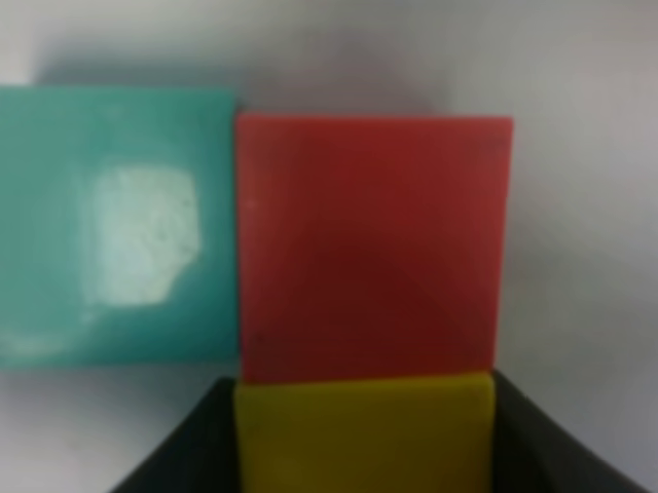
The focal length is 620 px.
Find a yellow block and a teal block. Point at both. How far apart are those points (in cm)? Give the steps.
Yellow block: at (365, 432), depth ≈ 10.5 cm
Teal block: at (114, 267), depth ≈ 9.9 cm
Gap in the image plane ≈ 4.8 cm
Depth gap = 10.5 - 9.9 = 0.6 cm
Distance = √(gap in the image plane² + depth gap²) = √(4.8² + 0.6²) = 4.8 cm
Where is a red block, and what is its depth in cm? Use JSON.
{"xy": [370, 248], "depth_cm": 10.0}
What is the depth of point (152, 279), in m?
0.100
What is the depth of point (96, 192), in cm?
9.6
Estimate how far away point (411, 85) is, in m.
0.121
